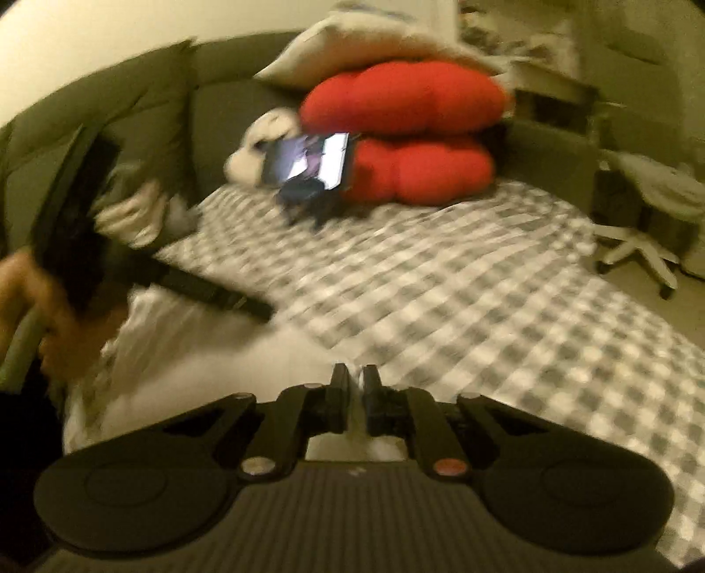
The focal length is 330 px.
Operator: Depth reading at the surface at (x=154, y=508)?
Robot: 3.8 centimetres
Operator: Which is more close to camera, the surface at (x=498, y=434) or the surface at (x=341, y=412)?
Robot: the surface at (x=498, y=434)
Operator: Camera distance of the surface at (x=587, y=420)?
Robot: 16.1 centimetres
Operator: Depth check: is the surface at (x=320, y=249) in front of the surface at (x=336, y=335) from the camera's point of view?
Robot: nope
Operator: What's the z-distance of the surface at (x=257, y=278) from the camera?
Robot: 35.1 centimetres
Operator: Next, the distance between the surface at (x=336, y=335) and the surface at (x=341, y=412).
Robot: 15.3 centimetres
